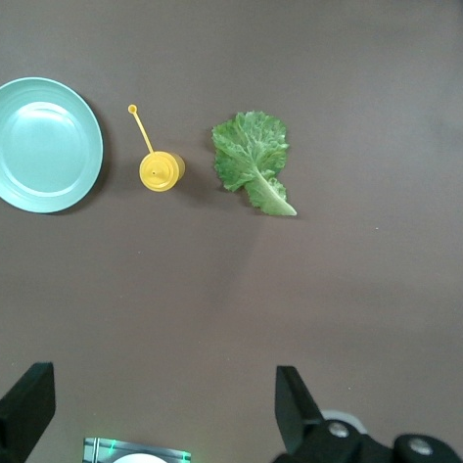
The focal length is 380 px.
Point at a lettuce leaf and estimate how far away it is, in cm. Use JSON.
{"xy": [251, 142], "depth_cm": 56.2}
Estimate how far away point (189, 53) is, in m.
0.556
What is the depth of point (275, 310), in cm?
62.7
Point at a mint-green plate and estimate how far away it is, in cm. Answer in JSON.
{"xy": [37, 134], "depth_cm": 57.9}
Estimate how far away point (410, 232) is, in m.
0.594
